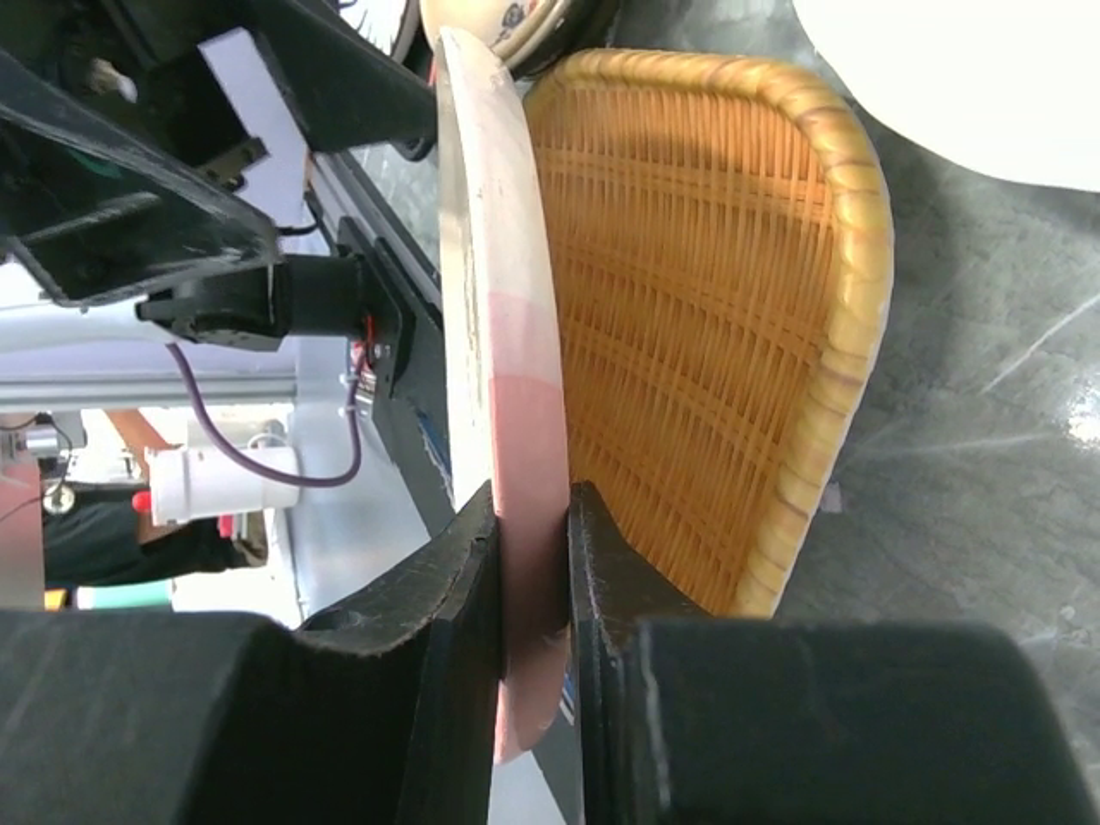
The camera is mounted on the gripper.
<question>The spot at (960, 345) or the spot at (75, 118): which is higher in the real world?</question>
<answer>The spot at (75, 118)</answer>
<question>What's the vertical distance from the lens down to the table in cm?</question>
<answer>Approximately 15.4 cm</answer>
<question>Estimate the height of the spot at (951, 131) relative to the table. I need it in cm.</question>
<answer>Approximately 3.8 cm</answer>
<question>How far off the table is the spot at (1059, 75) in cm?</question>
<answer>Approximately 3.5 cm</answer>
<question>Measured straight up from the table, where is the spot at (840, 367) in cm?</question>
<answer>Approximately 2.5 cm</answer>
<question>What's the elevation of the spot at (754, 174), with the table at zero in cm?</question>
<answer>Approximately 1.6 cm</answer>
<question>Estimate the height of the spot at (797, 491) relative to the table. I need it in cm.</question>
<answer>Approximately 2.5 cm</answer>
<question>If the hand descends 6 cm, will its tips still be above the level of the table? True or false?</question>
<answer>True</answer>
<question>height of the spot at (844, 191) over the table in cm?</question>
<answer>Approximately 2.7 cm</answer>
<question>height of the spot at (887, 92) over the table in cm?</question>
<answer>Approximately 3.8 cm</answer>
